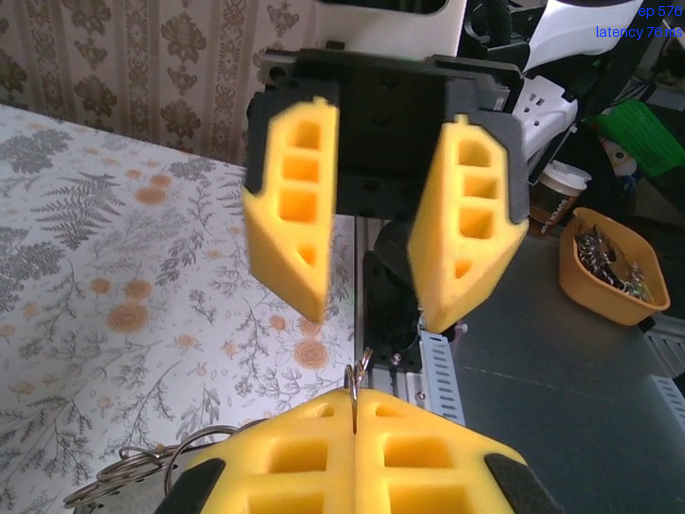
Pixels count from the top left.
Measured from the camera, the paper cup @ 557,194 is 0.764 m away.
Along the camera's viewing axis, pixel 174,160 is 0.672 m out.
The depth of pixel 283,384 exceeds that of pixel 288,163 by 0.320 m.
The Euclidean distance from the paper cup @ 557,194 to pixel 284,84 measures 0.749 m.
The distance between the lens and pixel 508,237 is 0.118 m.
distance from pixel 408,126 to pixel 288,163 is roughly 0.056 m
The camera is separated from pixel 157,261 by 0.512 m.
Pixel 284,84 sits 0.140 m from the camera.
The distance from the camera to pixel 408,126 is 0.155 m.
